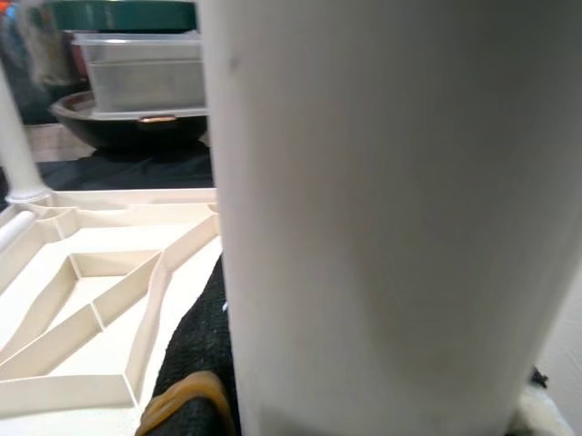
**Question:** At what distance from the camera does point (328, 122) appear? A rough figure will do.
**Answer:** 5cm

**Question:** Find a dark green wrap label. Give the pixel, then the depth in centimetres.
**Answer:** dark green wrap label not found

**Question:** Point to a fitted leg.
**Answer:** (382, 219)

